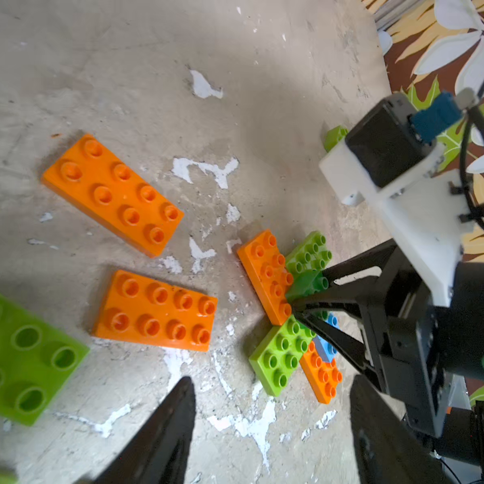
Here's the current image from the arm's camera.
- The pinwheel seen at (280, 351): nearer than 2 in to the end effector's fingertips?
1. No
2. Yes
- 1. No
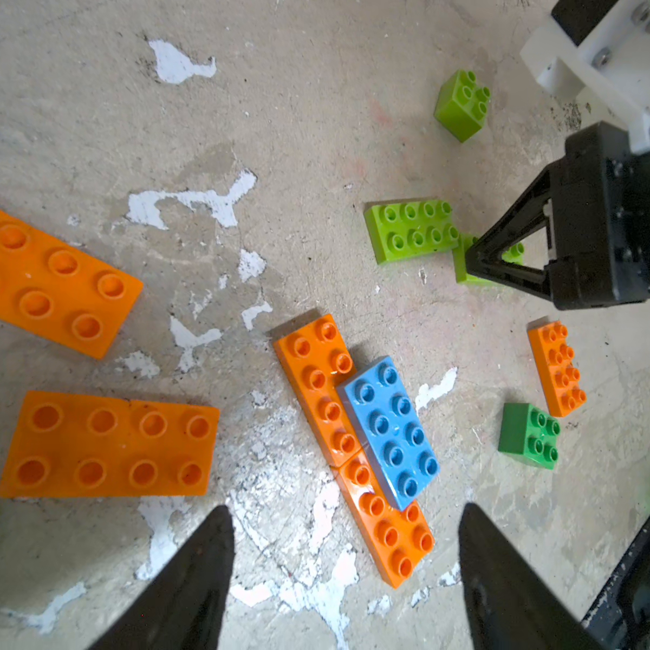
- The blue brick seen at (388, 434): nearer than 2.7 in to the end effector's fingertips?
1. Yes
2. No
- 2. No
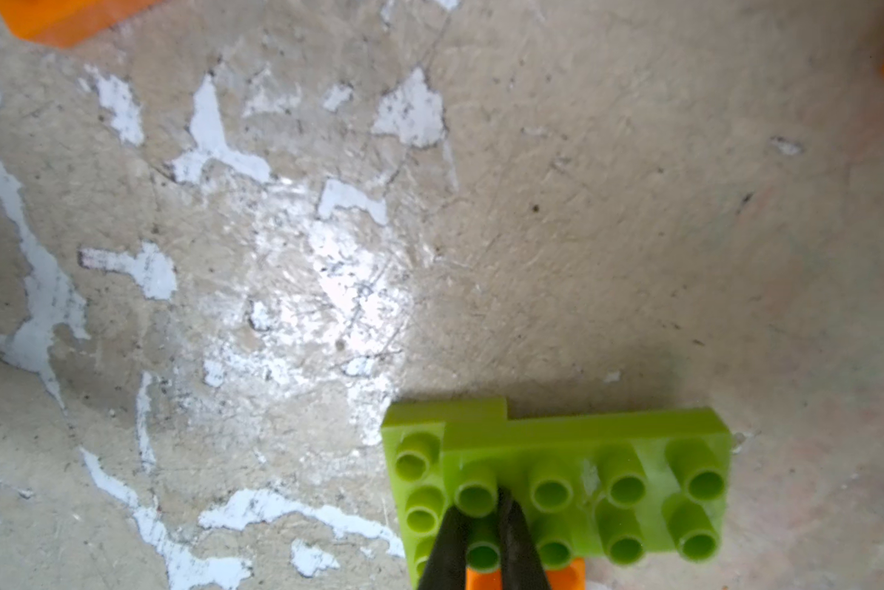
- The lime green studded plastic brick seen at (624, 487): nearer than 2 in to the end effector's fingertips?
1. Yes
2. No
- 1. Yes
